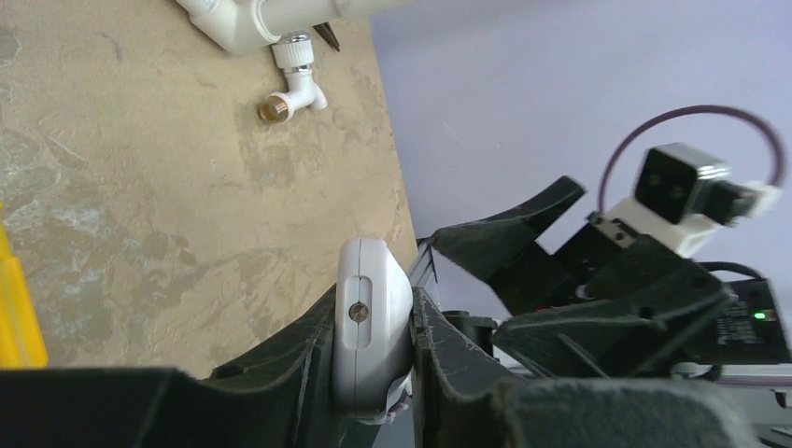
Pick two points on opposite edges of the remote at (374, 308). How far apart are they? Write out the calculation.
Real size ≈ 4.6 cm
Opposite edges: (369, 417), (378, 239)
Size in the image = sqrt((378 - 369)^2 + (417 - 239)^2) = 178 px
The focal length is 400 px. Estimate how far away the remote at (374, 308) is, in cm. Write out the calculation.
Depth = focal length * real size / size in the image = 400 * 4.6 / 178 = 10.3 cm
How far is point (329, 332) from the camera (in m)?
0.10
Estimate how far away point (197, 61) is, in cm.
30.5
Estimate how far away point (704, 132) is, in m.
0.62
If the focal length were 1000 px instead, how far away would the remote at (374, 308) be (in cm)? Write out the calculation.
Depth = focal length * real size / size in the image = 1000 * 4.6 / 178 = 25.8 cm
